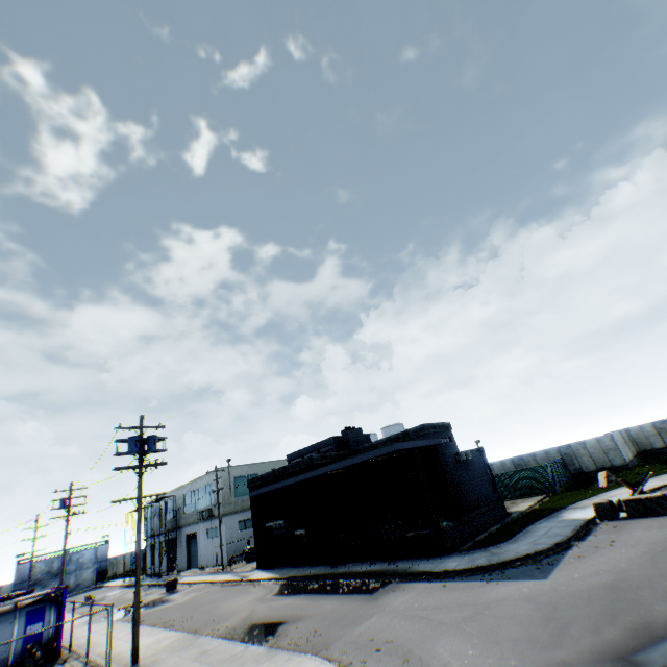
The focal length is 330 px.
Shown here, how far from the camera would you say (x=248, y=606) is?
18.2 m

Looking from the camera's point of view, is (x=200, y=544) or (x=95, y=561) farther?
(x=95, y=561)

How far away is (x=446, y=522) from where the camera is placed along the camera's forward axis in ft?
69.4

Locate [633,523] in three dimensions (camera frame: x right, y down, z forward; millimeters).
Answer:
(14073, 8933, 15664)

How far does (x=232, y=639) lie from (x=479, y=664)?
10.7m

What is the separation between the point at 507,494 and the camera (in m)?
32.0

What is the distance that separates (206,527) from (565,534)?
125ft

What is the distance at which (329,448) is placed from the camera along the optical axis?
29.3 m

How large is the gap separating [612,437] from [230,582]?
3768cm

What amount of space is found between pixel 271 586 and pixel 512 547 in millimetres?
15153

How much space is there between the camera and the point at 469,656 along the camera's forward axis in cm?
833

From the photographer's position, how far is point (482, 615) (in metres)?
10.3

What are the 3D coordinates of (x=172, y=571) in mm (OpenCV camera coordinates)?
(-21198, 31352, 43906)

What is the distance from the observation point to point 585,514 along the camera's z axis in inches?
741

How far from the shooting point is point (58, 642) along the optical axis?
673 inches

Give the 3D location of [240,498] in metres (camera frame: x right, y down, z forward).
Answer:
(-11.12, 19.69, 39.75)

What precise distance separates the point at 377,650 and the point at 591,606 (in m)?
6.12

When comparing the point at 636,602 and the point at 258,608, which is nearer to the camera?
the point at 636,602

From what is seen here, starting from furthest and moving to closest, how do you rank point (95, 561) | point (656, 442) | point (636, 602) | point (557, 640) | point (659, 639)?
point (95, 561) → point (656, 442) → point (636, 602) → point (557, 640) → point (659, 639)

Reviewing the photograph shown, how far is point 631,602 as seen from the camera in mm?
8898

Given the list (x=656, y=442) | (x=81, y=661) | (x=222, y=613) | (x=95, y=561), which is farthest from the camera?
(x=95, y=561)

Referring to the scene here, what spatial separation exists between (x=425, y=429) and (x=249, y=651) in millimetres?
15873

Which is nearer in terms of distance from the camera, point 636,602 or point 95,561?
point 636,602
